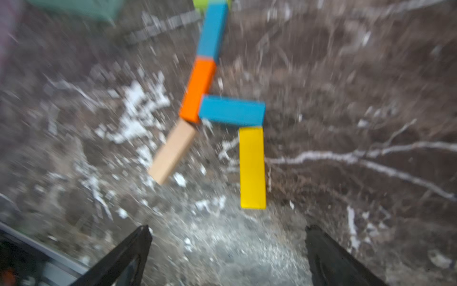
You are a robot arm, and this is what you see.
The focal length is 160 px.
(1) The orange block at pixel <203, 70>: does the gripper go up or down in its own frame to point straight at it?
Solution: up
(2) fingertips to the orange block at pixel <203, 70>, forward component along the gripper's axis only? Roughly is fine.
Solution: 19 centimetres
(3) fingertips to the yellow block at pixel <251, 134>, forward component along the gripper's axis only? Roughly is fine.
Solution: 12 centimetres
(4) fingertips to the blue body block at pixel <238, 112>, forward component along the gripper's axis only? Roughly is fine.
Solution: 14 centimetres
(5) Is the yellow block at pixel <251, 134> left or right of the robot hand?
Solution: right
